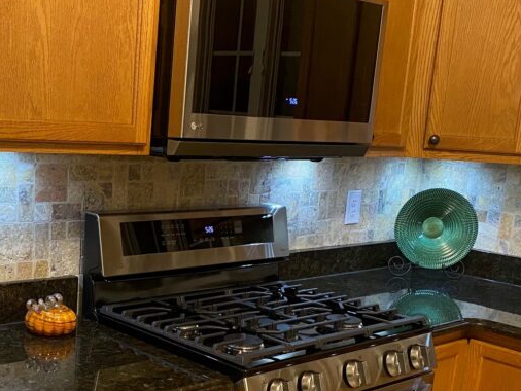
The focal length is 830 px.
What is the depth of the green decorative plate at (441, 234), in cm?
297.1
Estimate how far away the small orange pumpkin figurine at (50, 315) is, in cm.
199.2
